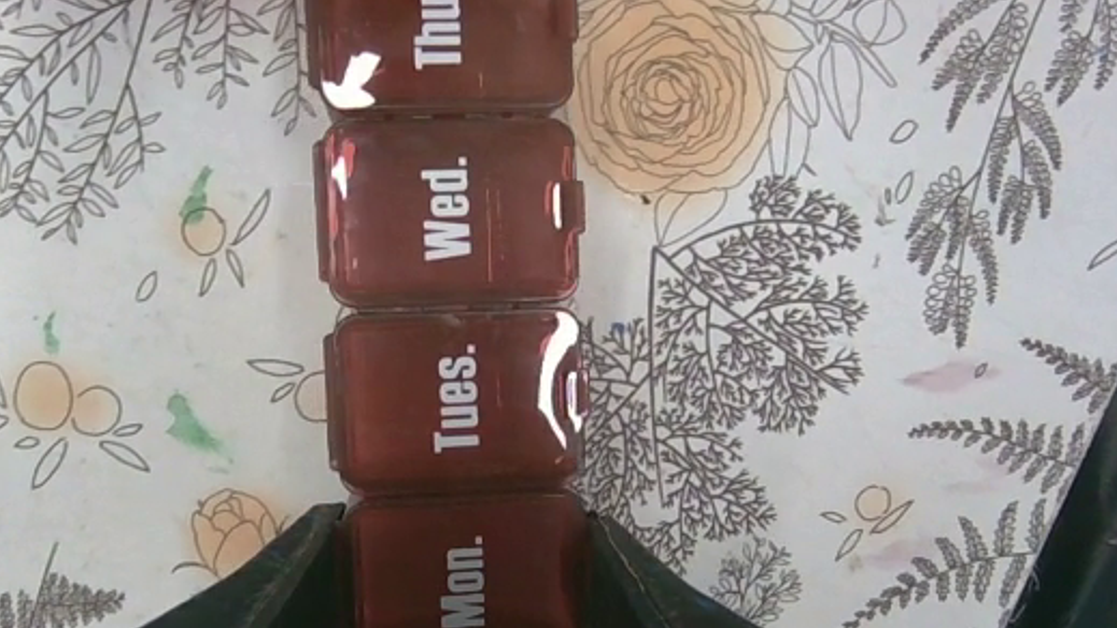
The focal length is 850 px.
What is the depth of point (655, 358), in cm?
16.1
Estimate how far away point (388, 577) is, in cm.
13.0
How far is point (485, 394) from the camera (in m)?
0.128
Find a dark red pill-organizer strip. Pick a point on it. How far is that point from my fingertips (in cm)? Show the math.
Where the fingertips would meet: at (466, 531), depth ≈ 14.9 cm
Dark red pill-organizer strip: at (440, 7), depth ≈ 12.0 cm
Ahead = object depth - fingertip depth = 12.0 - 14.9 = -2.9 cm
Right of the fingertips ≈ -0.3 cm
Down from the fingertips ≈ -7.8 cm
Straight-line distance = √(ahead² + right² + down²) = √((-2.9)² + (-0.3)² + (-7.8)²) = 8.3 cm
